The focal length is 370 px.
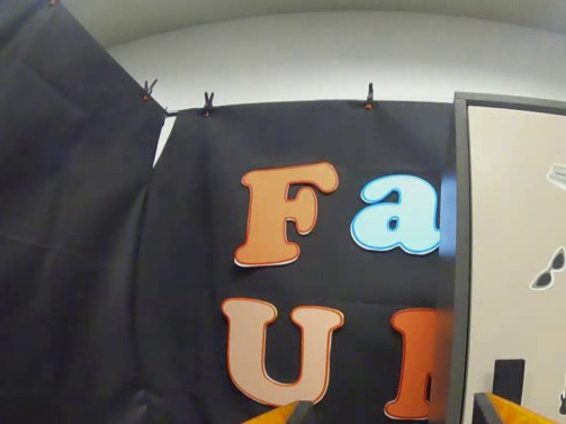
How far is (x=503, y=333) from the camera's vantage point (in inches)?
11.51

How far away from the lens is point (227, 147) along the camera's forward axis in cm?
111.5

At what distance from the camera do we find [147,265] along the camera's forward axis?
3.229 ft

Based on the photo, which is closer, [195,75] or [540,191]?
[540,191]

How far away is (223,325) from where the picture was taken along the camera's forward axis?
0.910 meters

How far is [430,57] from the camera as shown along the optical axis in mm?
1806

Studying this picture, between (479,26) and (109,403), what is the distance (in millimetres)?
2734

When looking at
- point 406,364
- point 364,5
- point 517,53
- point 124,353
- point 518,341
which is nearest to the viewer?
point 518,341

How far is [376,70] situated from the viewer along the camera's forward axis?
6.147 feet

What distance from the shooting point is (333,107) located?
3.586ft

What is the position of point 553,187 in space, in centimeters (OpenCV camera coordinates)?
(30.6, -3.9, 32.9)

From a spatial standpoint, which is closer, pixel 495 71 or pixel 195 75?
pixel 495 71

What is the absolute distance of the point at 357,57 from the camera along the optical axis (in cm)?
193.0

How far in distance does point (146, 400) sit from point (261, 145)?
0.907m

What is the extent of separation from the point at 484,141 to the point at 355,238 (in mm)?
516

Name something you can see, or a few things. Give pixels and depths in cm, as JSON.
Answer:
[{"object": "dark rectangular handle", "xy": [509, 379], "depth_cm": 26.5}]

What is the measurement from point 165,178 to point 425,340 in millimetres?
908

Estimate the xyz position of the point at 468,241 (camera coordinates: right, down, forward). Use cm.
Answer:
(19.8, 3.5, 34.8)
